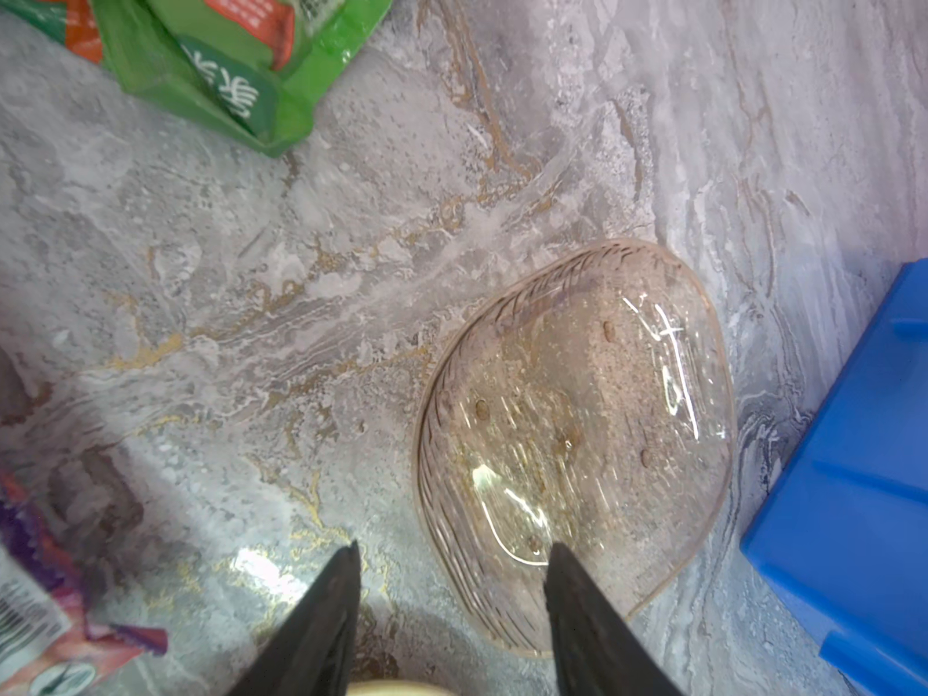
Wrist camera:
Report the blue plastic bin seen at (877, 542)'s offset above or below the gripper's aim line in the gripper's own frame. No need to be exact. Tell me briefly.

The gripper should go 69 millimetres down.

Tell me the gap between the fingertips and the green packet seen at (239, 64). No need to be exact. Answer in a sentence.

The gap between the jaw tips and the green packet seen at (239, 64) is about 125 millimetres.

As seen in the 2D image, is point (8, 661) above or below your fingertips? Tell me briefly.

Point (8, 661) appears below the fingertips in the 2D image.

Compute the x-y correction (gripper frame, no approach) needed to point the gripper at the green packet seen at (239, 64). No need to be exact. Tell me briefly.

It's 50 millimetres left and 101 millimetres up.

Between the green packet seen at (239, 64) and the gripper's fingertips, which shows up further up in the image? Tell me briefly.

The green packet seen at (239, 64) is further up in the image.

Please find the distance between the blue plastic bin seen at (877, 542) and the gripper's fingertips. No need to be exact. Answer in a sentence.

Measured from the fingertips, the blue plastic bin seen at (877, 542) is 215 millimetres away.

